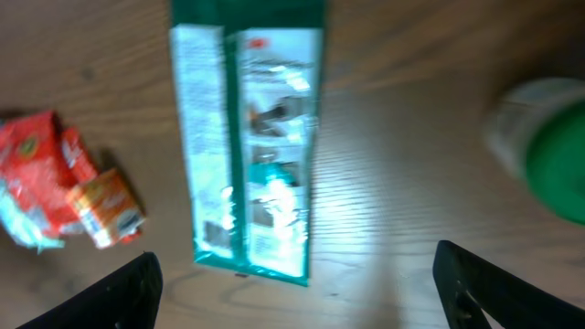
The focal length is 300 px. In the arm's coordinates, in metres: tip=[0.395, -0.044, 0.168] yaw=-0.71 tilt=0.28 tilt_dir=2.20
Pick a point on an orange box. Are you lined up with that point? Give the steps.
Orange box: pixel (102, 201)
Going straight down, the gripper lands at: (347, 133)
Gap right in the image ≈ -0.256 m
Gap up in the image ≈ -0.089 m
Image right, in the arm's axes = (cos(yaw), sin(yaw)) = (cos(-0.71), sin(-0.71)) = (0.758, -0.652)
Image up, in the arm's axes = (-sin(yaw), cos(yaw)) = (0.652, 0.758)
Move = gap right · image right + gap up · image up = -0.256 · (0.758, -0.652) + (-0.089) · (0.652, 0.758) = (-0.252, 0.099) m
New position = tip + move = (0.395, -0.044) + (-0.252, 0.099) = (0.143, 0.055) m
Distance to move = √((-0.252)² + 0.099²) = 0.271 m
Lined up (within 0.02 m)? 0.271 ≥ 0.02, so no
